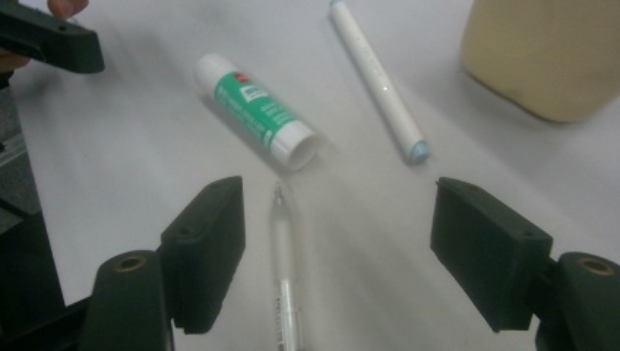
* **estimated width of the green glue stick at (285, 135) (centimetres):** 2.2
